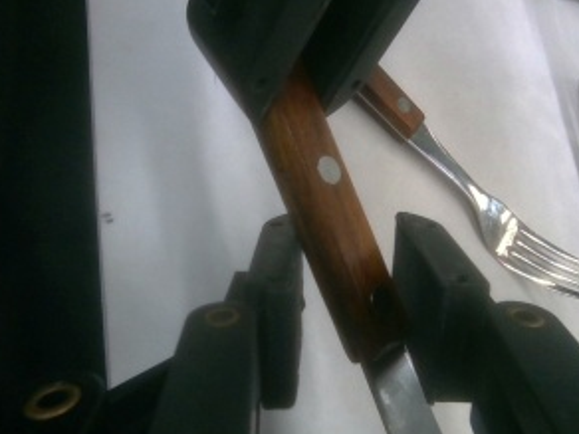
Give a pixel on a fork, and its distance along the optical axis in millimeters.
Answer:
(496,222), 178 millimeters

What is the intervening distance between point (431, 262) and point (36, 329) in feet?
0.303

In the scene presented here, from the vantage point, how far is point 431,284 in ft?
0.243

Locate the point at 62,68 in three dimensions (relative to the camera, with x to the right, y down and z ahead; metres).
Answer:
(-0.062, -0.041, 0.121)

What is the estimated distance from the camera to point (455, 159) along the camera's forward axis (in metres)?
0.170

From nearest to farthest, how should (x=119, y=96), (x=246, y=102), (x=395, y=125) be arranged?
(x=246, y=102) → (x=119, y=96) → (x=395, y=125)

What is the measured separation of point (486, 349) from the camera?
0.063 metres

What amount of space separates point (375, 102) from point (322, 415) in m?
0.106

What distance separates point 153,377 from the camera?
63mm

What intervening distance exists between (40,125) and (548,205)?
0.668ft

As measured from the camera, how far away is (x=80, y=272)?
0.366ft

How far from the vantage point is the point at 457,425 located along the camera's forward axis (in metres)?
0.145

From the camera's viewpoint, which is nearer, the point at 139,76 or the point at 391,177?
the point at 139,76

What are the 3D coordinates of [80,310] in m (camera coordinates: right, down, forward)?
(-0.052, 0.023, 0.110)

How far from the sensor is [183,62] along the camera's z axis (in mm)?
136

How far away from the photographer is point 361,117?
0.161 meters

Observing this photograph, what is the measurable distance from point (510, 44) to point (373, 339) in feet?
0.662

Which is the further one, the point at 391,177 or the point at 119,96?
the point at 391,177
